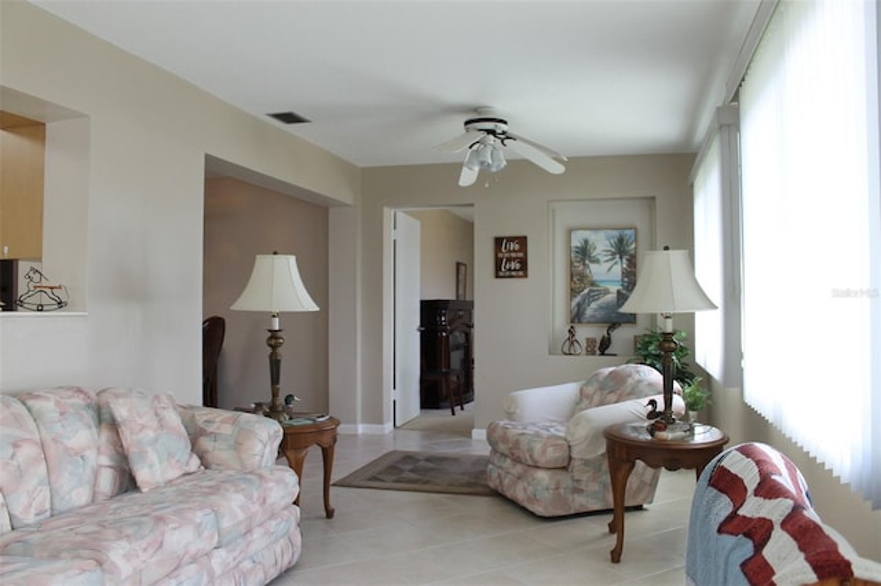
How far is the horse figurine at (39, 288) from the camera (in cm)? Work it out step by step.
Opposite edges: (16, 300), (68, 300)
True size: about 25.1 cm
Size in the image = 68 - 16 = 52 px
Focal length: about 700 px
Distance = focal length * true size / size in the image = 700 * 25.1 / 52 = 337.9 cm
